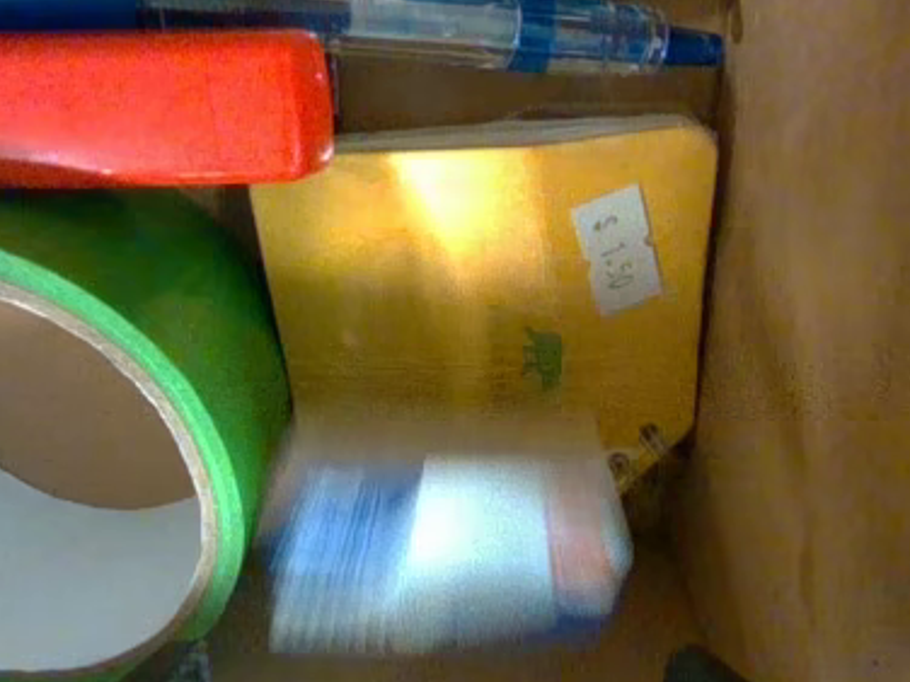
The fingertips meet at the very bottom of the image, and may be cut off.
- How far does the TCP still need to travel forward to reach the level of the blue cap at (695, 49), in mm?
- 68 mm
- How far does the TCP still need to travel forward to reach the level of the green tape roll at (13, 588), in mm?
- 57 mm
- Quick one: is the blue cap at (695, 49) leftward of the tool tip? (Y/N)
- N
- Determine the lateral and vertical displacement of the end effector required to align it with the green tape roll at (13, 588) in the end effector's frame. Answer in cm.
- 8.8 cm to the left, 3.3 cm down
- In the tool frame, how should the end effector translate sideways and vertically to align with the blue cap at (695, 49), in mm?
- 42 mm to the right, 69 mm up
